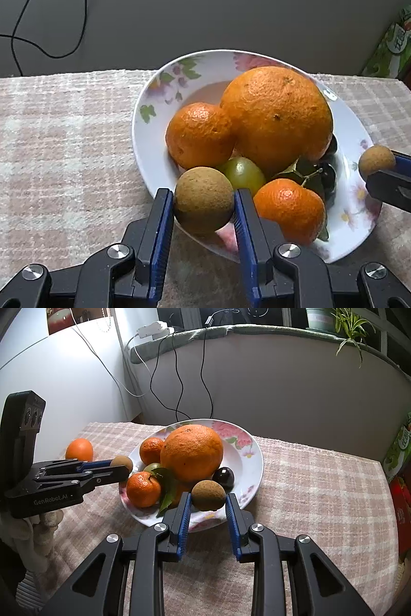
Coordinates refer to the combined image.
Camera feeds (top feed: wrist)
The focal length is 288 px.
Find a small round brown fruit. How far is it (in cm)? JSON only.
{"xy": [203, 198], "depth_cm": 11.0}
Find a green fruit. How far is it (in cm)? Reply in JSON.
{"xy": [245, 172], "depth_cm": 15.1}
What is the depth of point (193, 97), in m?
0.209
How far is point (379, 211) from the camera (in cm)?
15.3
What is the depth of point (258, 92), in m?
0.163
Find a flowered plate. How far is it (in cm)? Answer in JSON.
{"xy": [157, 92], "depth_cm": 18.7}
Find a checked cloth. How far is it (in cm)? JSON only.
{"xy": [23, 148], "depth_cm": 16.6}
